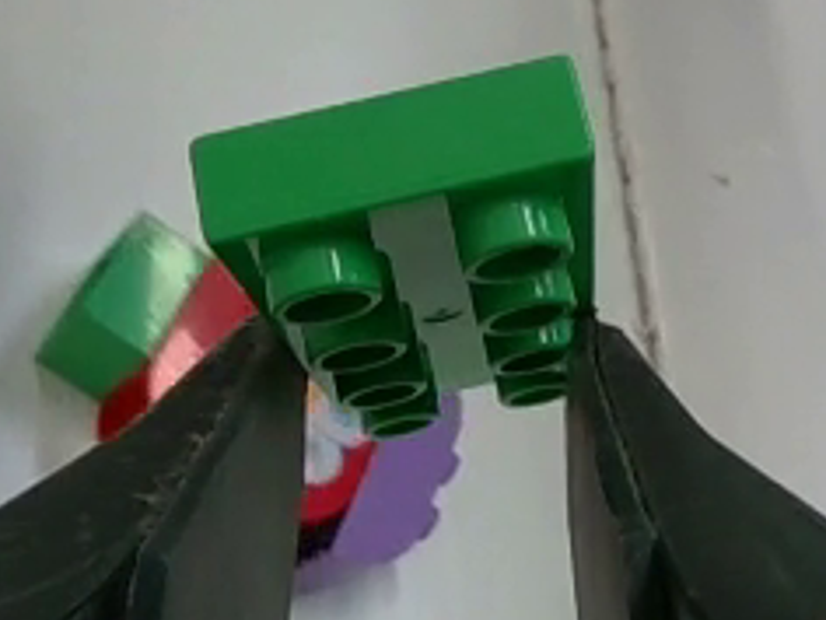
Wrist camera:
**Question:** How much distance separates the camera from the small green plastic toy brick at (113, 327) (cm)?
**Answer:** About 30.3 centimeters

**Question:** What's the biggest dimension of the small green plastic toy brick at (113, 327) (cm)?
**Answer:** About 4.2 centimeters

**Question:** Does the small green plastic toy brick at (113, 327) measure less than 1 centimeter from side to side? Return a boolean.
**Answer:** False

